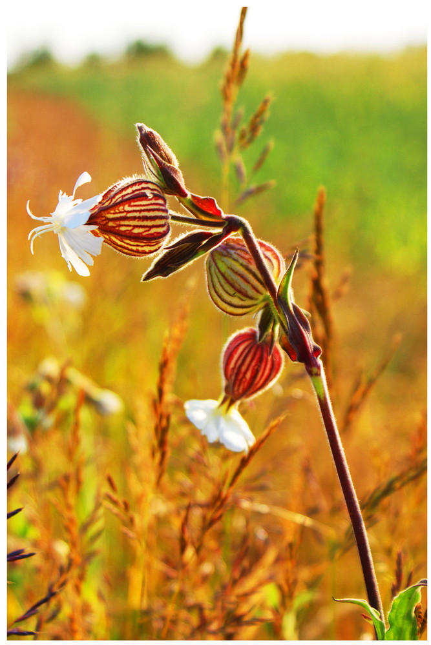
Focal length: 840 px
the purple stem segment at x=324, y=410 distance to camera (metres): 0.162
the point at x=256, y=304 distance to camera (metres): 0.177
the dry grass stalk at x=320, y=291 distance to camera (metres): 0.225
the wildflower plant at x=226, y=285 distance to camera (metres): 0.174
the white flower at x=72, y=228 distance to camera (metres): 0.161
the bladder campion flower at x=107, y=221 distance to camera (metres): 0.172
